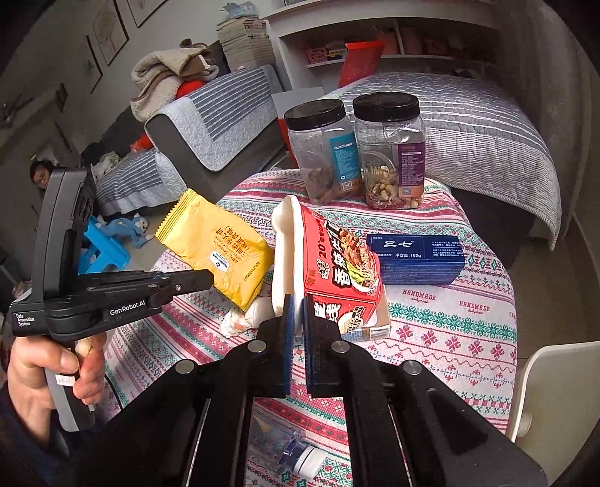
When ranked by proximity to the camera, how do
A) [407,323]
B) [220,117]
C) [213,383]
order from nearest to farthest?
[213,383]
[407,323]
[220,117]

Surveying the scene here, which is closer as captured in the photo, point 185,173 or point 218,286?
point 218,286

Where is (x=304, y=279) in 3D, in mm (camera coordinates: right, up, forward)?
(3, -20, 135)

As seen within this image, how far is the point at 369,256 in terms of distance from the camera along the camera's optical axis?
0.205 m

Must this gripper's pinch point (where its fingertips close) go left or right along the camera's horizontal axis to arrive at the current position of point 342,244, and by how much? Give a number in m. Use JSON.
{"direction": "right", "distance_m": 0.032}

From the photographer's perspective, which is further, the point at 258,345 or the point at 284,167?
the point at 284,167

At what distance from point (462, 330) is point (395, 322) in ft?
0.259

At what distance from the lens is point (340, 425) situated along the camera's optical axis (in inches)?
6.70

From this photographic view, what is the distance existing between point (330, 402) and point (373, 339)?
0.078 meters

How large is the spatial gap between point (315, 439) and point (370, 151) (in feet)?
1.146

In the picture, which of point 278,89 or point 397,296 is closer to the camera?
point 397,296

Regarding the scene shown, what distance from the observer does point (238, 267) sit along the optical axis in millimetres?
220

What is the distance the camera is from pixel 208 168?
2.462 feet

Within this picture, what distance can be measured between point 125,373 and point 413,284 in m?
0.460

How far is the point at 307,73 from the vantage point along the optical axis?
0.912m

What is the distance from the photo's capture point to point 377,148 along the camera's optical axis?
277 millimetres

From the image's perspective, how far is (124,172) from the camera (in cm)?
94.1

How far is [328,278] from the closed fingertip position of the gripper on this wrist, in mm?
32

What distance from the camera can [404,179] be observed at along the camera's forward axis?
0.294 metres

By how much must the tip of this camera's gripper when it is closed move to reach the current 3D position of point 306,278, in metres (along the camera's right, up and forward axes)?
(0.003, 0.016, 0.008)

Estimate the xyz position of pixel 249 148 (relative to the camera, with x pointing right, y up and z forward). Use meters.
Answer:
(-0.225, 0.428, 0.940)

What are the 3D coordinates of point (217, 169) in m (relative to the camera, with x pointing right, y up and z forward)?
(-0.307, 0.280, 0.786)

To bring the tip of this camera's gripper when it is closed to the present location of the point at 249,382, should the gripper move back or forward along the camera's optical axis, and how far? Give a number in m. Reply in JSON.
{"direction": "back", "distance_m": 0.063}

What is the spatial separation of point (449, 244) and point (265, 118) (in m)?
1.048

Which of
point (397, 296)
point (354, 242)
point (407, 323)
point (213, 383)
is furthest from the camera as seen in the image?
point (397, 296)

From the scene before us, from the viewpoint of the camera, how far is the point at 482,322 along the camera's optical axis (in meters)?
0.184

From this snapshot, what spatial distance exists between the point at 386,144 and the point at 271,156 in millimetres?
934
